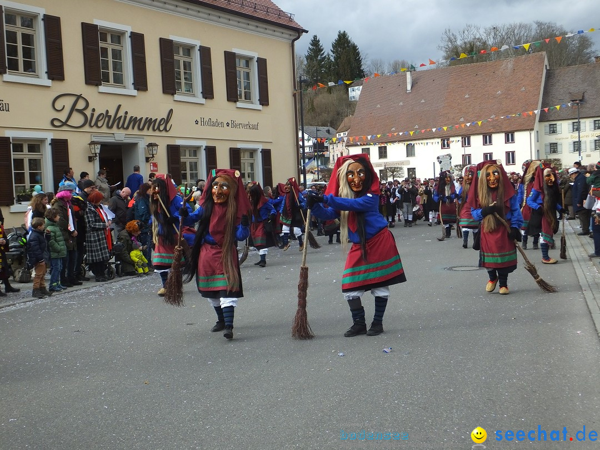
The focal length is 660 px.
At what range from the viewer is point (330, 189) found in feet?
22.5

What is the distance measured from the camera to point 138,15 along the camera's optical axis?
19.7 metres

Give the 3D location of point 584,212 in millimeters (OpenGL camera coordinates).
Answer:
(6812, 300, -15875)

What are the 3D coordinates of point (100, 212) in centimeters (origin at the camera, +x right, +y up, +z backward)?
(-362, 23, -1200)

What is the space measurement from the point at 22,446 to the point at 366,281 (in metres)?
3.58

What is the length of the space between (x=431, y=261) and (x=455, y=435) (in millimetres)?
9144

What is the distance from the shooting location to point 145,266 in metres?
13.1

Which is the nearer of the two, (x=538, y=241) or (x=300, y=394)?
(x=300, y=394)

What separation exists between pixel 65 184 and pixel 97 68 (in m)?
7.67

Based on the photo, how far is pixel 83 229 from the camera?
1192cm

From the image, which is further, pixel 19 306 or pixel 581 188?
pixel 581 188

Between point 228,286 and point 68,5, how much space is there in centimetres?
1365

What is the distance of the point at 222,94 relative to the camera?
22.7 m

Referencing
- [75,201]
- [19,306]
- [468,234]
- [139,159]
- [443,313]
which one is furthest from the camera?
[139,159]

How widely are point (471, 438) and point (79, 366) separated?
12.0 feet

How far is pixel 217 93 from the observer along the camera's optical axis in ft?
73.9

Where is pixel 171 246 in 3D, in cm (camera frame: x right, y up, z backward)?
(-186, -31, -959)

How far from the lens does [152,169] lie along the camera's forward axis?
20109 mm

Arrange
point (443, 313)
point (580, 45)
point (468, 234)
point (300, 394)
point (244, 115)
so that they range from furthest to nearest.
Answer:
point (580, 45) > point (244, 115) > point (468, 234) > point (443, 313) > point (300, 394)

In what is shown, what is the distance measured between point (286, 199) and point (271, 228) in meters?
2.07

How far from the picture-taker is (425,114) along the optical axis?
208 feet

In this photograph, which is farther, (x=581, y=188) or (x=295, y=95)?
(x=295, y=95)

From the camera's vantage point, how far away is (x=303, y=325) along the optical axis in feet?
21.6
